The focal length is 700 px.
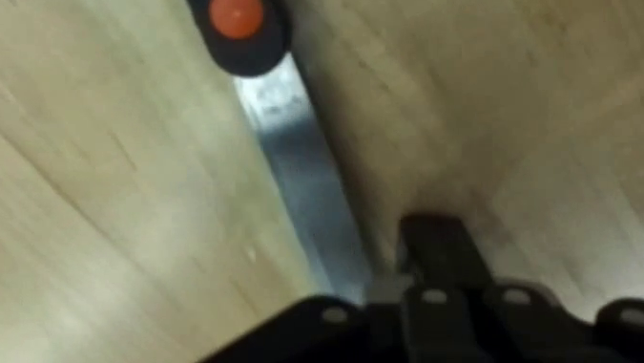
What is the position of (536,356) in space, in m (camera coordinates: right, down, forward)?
(0.032, 0.026, 0.105)

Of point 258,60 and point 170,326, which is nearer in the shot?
point 258,60

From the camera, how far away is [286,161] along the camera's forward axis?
6.19 inches

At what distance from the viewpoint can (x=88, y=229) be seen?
0.170 meters

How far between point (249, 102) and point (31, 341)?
0.284 ft

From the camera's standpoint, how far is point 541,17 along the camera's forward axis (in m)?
0.156

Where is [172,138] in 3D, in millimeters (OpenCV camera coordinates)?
(-35, -10, 163)

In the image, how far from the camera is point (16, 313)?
0.578ft

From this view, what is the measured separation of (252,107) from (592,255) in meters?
0.090

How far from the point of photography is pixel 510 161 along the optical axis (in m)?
0.165

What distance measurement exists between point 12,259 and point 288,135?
0.077 meters

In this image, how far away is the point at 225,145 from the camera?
0.164 m

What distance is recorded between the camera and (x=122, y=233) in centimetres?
17.0

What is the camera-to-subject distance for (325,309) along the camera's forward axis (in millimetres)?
118

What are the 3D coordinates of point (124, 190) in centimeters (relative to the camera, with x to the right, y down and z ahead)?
(-4.7, 0.2, 16.7)

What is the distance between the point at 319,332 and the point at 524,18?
0.285 ft

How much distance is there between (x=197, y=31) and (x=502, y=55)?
69 millimetres

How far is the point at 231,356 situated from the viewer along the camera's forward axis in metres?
0.107

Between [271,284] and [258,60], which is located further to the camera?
[271,284]

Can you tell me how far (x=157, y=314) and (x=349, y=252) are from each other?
5.2cm

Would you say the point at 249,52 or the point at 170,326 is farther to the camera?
the point at 170,326
